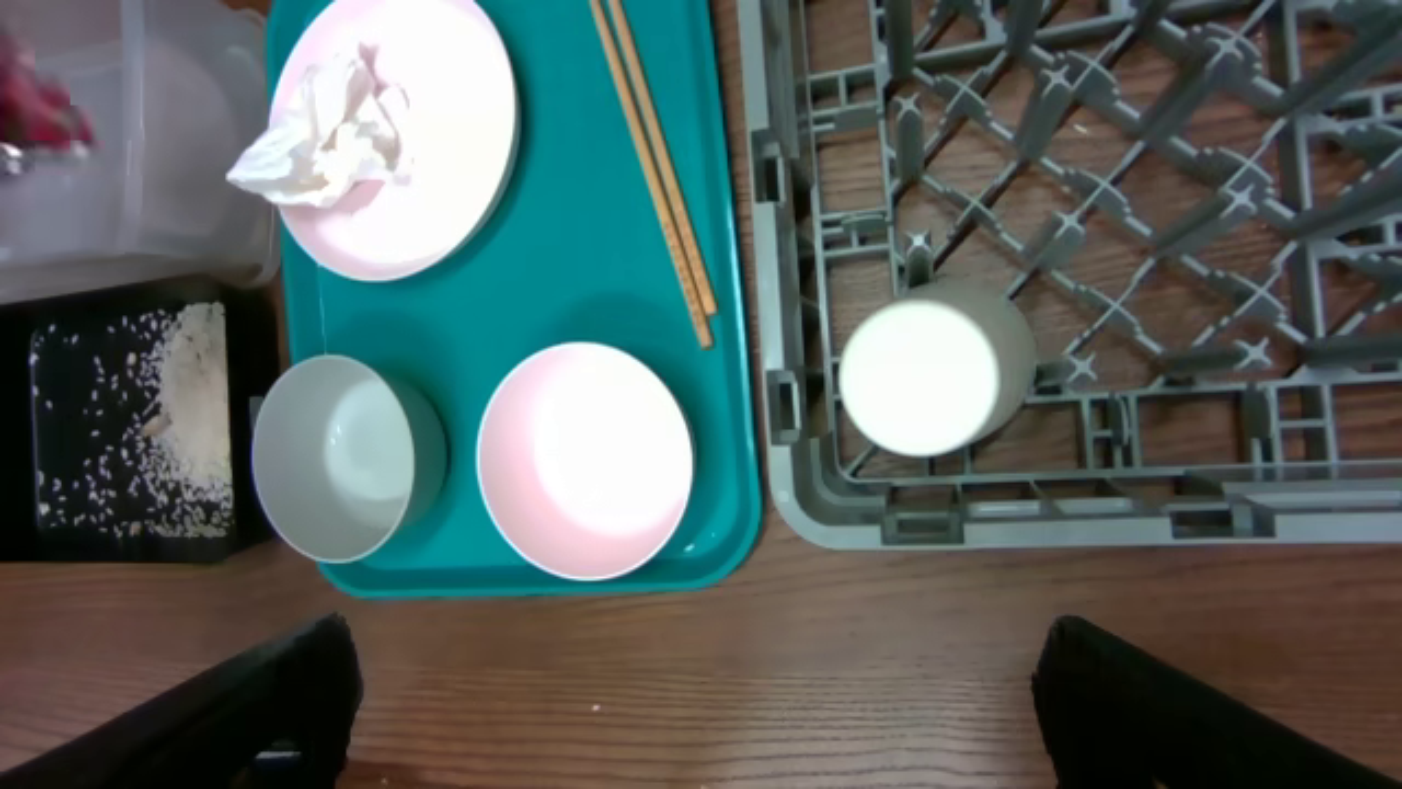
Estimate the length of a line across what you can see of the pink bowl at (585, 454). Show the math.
Real span ~ 12.1 cm
Edge pixels: (585, 342), (585, 579)
Span in pixels = 579 - 342 = 237 px
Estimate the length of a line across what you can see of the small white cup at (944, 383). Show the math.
Real span ~ 5.5 cm
Edge pixels: (900, 300), (975, 441)
Span in pixels = sqrt((975 - 900)**2 + (441 - 300)**2) = 160 px
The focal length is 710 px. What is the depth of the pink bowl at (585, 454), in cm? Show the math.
Depth = focal length * real span / span in pixels = 710 * 12.1 / 237 = 36.2 cm
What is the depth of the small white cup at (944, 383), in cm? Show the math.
Depth = focal length * real span / span in pixels = 710 * 5.5 / 160 = 24.4 cm
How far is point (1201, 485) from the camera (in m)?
0.285
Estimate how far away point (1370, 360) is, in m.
0.270
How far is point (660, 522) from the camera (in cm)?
36.6
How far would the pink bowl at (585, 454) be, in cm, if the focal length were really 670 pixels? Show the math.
Depth = focal length * real span / span in pixels = 670 * 12.1 / 237 = 34.2 cm
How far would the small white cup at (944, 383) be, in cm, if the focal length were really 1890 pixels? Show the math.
Depth = focal length * real span / span in pixels = 1890 * 5.5 / 160 = 65.0 cm
